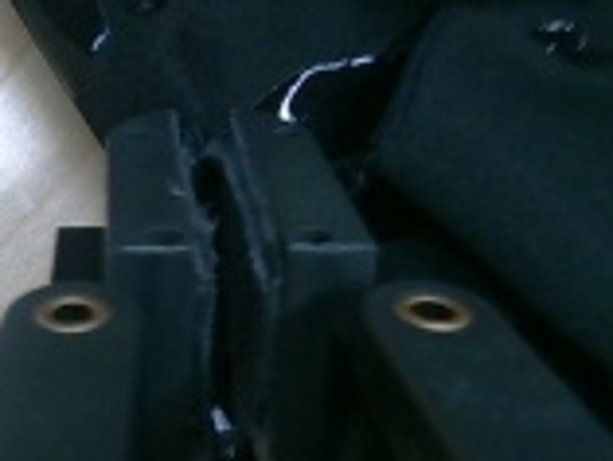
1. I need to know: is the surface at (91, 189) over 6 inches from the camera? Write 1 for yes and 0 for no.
0
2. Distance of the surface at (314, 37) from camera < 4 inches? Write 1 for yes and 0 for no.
0
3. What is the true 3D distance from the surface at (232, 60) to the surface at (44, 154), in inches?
1.1
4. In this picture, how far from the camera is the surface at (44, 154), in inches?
4.4
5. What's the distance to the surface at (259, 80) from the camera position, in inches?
4.6
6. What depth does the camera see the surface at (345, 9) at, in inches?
5.0
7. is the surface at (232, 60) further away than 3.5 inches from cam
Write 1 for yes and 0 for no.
1
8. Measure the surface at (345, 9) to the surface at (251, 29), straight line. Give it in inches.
0.6
